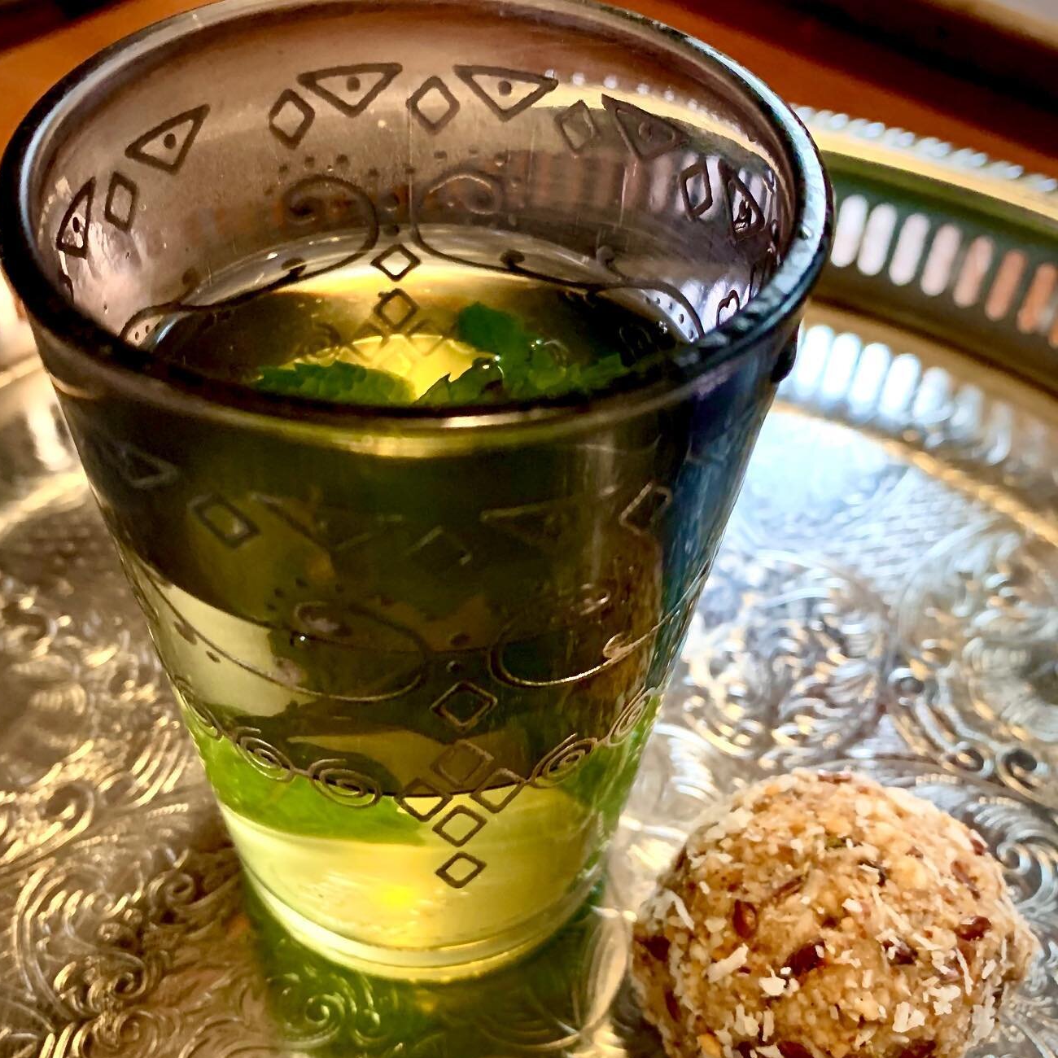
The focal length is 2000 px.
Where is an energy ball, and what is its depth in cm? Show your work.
Location: (826, 958)
Edge pixels: (664, 1042), (998, 866)
Size in pixels = sqrt((998 - 664)**2 + (1042 - 866)**2) = 378 px
Physical size ~ 3.4 cm
Depth = focal length * physical size / size in pixels = 2000 * 3.4 / 378 = 18.0 cm
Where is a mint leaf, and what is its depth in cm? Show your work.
Location: (336, 383)
Edge pixels: (260, 375), (410, 389)
Size in pixels = sqrt((410 - 260)**2 + (389 - 375)**2) = 151 px
Physical size ~ 1.3 cm
Depth = focal length * physical size / size in pixels = 2000 * 1.3 / 151 = 17.2 cm
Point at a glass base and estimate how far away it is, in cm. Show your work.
Location: (423, 959)
Edge pixels: (286, 931), (553, 934)
Size in pixels = sqrt((553 - 286)**2 + (934 - 931)**2) = 267 px
Physical size ~ 2.7 cm
Depth = focal length * physical size / size in pixels = 2000 * 2.7 / 267 = 20.2 cm
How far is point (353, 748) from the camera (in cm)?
17.3
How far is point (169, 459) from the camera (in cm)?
15.1
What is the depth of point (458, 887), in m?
0.192
